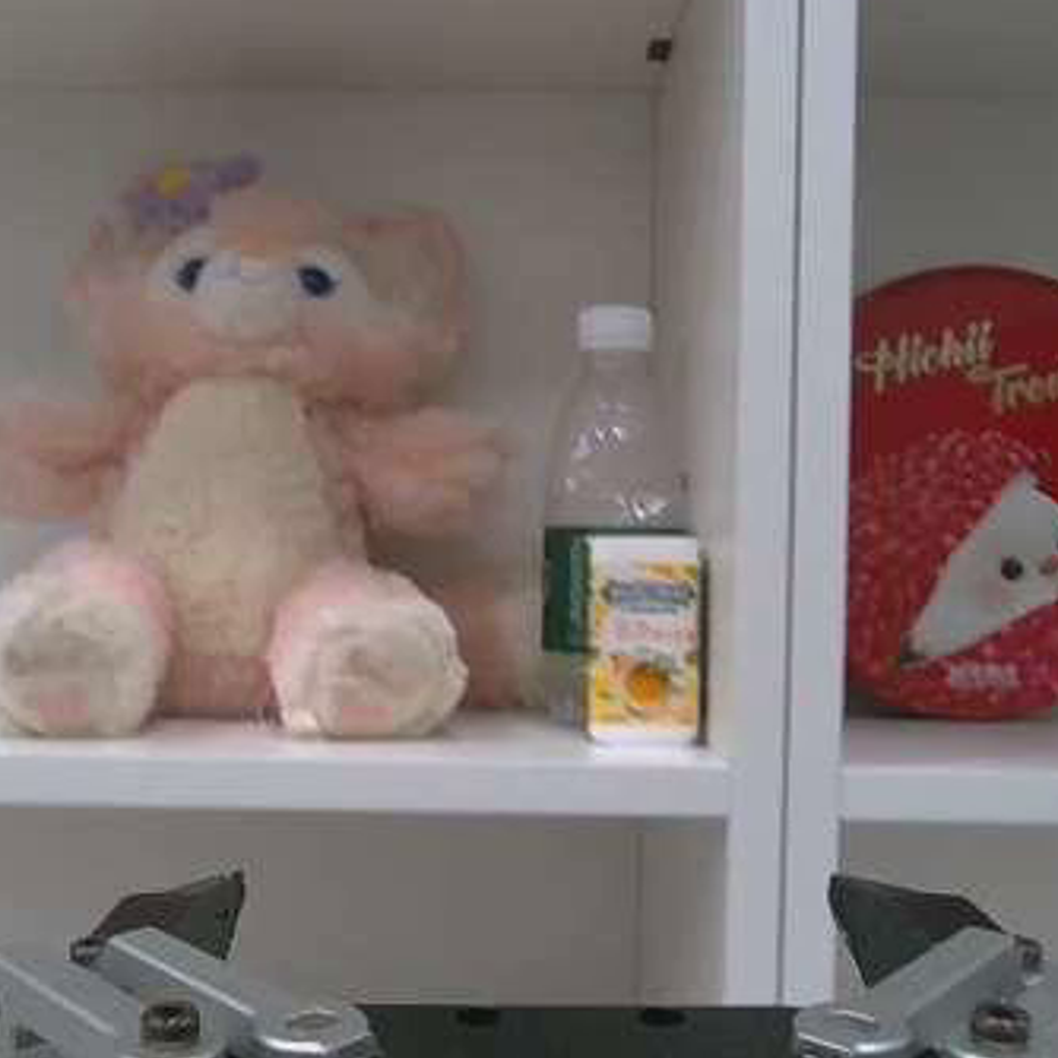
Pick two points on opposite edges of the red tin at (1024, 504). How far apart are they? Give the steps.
Physical span ≈ 21.0 cm
Opposite edges: (1024, 274), (1024, 714)
Span in pixels = 714 − 274 = 440 px
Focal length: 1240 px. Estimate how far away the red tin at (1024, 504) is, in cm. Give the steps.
Depth = focal length × physical span / span in pixels = 1240 × 21.0 / 440 = 59.2 cm
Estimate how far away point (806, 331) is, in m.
0.424
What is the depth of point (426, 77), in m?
0.639
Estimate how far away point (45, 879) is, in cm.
66.9
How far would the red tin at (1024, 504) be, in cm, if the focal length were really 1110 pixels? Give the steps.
Depth = focal length × physical span / span in pixels = 1110 × 21.0 / 440 = 53.0 cm
